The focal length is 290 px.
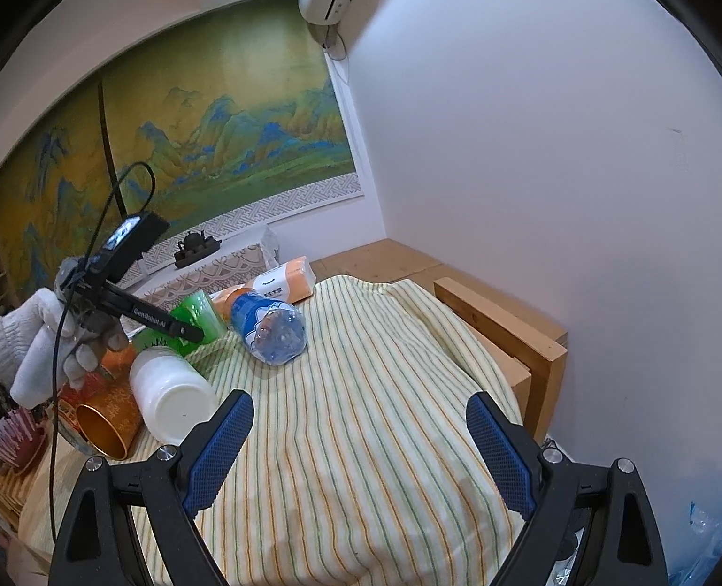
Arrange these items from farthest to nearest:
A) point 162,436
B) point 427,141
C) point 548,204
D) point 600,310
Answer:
point 427,141, point 548,204, point 600,310, point 162,436

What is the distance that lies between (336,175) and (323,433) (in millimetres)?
1715

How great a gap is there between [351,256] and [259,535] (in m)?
1.644

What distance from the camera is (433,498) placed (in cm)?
12.6

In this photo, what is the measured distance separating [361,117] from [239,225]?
39.02 inches

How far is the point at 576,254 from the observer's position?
552 mm

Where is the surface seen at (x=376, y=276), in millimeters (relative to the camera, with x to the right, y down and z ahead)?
(72, -75, 1328)

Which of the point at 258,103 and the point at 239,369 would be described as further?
the point at 258,103

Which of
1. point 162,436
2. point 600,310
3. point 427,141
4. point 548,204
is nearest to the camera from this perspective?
point 162,436

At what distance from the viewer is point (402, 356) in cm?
26.1

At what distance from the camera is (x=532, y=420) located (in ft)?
0.844

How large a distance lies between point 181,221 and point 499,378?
72.01 inches

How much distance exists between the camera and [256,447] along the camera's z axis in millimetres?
192

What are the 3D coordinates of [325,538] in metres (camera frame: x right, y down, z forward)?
(-0.020, 0.135, 0.116)

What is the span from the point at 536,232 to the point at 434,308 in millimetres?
546

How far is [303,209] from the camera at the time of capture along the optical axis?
1705mm

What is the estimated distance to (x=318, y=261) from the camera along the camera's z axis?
5.924 ft

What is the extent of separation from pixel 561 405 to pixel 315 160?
1734 millimetres

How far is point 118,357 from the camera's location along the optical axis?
286 mm

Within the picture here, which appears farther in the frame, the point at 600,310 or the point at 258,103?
the point at 258,103

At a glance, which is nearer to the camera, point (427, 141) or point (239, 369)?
point (239, 369)

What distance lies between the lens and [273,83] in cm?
136.1

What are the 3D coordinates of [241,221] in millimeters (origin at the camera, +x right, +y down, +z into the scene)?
(-718, -441, 1617)
